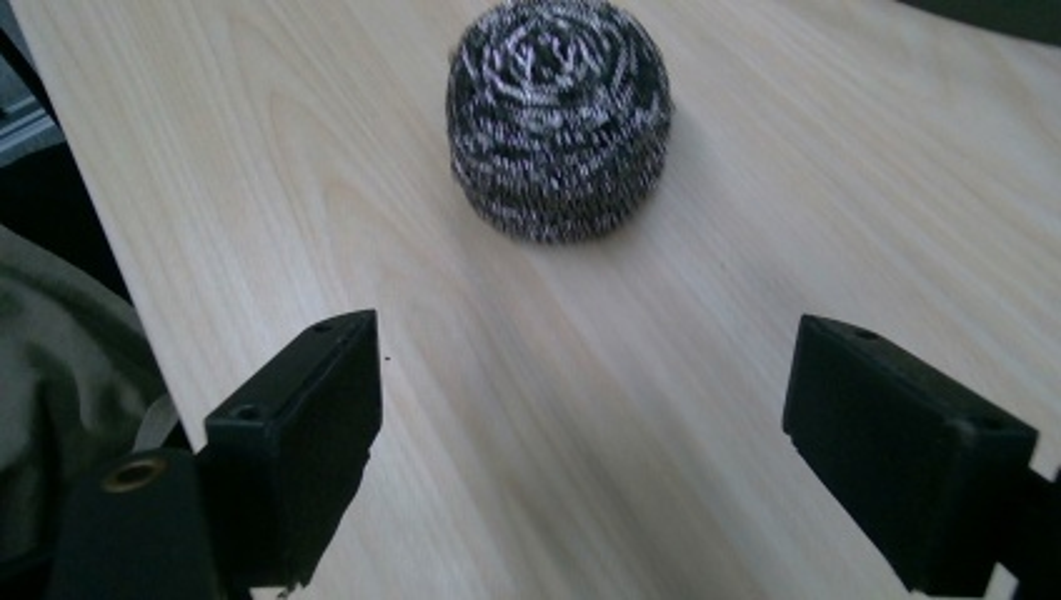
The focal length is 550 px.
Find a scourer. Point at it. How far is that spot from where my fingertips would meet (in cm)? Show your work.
Where the fingertips would meet: pixel (572, 331), depth ≈ 11.2 cm
Scourer: pixel (559, 116), depth ≈ 12.3 cm
Ahead = object depth - fingertip depth = 12.3 - 11.2 = 1.1 cm
Right of the fingertips ≈ -0.2 cm
Down from the fingertips ≈ -4.8 cm
Distance = sqrt(ahead^2 + right^2 + down^2) = sqrt(1.1^2 + (-0.2)^2 + (-4.8)^2) = 4.9 cm
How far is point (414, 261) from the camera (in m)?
0.159
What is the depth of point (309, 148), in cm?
17.4
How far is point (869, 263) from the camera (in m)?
0.145
